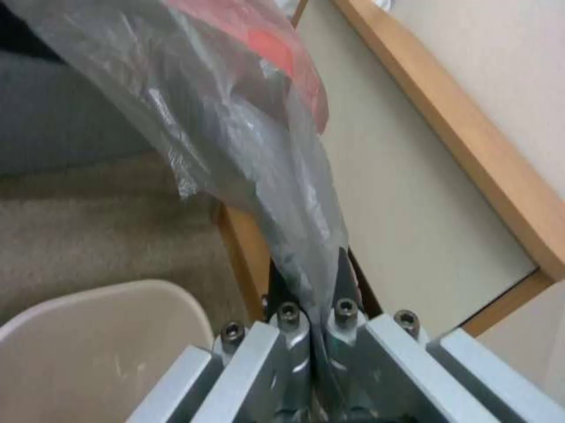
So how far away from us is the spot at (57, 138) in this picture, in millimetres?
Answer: 511 mm.
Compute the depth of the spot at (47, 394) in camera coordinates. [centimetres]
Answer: 26.1 cm.
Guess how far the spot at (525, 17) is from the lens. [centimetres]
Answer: 49.7 cm.
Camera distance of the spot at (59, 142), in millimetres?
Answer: 517 mm.
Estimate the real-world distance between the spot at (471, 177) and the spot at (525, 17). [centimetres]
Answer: 41.1 cm.
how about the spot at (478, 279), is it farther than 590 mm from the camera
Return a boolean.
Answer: False
